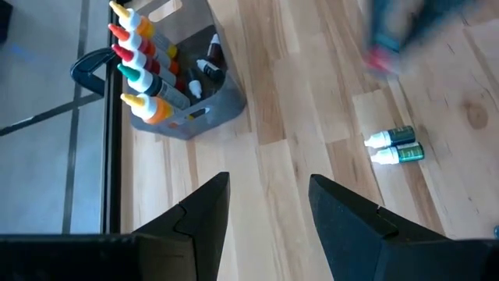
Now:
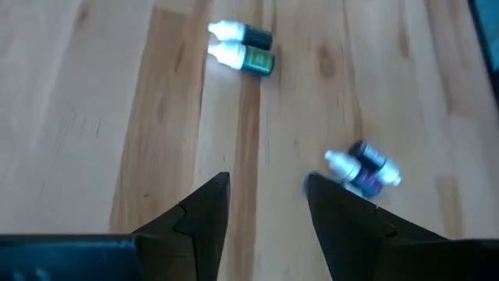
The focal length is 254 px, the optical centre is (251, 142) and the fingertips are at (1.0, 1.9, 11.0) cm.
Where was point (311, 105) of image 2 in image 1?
[475, 161]
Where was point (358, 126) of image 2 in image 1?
out of view
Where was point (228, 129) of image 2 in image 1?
[409, 208]
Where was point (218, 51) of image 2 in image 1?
[378, 158]
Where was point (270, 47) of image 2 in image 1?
[414, 137]
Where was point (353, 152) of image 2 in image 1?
out of view
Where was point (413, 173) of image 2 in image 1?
out of view
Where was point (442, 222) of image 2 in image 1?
out of view
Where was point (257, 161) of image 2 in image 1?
[442, 225]
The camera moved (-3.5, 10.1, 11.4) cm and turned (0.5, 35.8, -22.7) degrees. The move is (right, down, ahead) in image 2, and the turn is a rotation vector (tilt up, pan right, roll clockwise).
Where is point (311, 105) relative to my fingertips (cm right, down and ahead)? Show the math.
Match in image 1: (475, 161)
Lens distortion: small
Without the rotation = (475, 161) rotated by (-0.5, -35.8, 22.7) degrees = (261, 196)
Shift in y = 196 - 105 = 91 px
Pixels from centre = 196 - 142 = 54 px
Depth = (focal length · move down - pixels from centre · move ahead) / shift = (254 · 10.1 - 54 · 11.4) / 91 = (2565.4 - 615.6) / 91 = 1949.8 / 91 = 21.4 cm
Right of the camera = (x - centre x) · depth / focal length = (311 - 251) · 21.4 / 254 = 5.1 cm
Down from the camera = (y - centre y) · depth / focal length = (105 - 142) · 21.4 / 254 = -3.1 cm
From the fingertips = (right, down, depth) - fingertips = (5.1, -3.1, 21.4) - (1.0, 1.9, 11.0) = (4.1, -5.0, 10.4) cm
Is that point where the fingertips would close? no
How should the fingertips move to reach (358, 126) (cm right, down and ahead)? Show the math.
Match in image 1: out of view, so can't triangulate
Depth ≈ 22.4 cm
Right of the camera = (x - centre x) · depth / focal length = (358 - 251) · 22.4 / 254 = 9.4 cm
Down from the camera = (y - centre y) · depth / focal length = (126 - 142) · 22.4 / 254 = -1.4 cm
From the fingertips = (right, down, depth) - fingertips = (9.4, -1.4, 22.4) - (1.0, 1.9, 11.0) = (8.4, -3.3, 11.4) cm
Is that point where the fingertips would close? no
